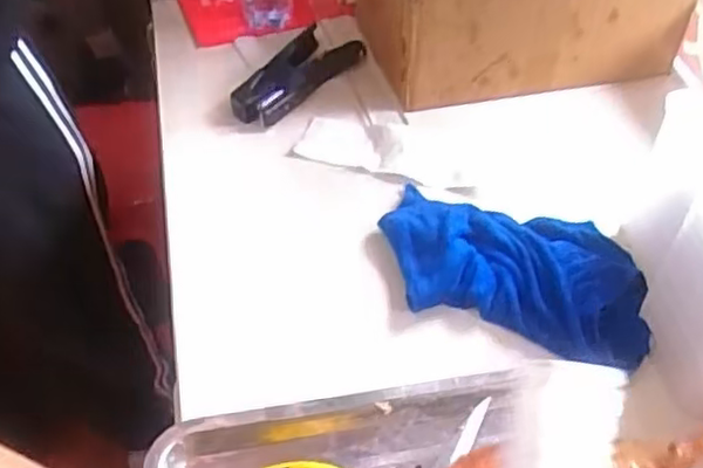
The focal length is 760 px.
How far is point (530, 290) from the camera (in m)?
0.690
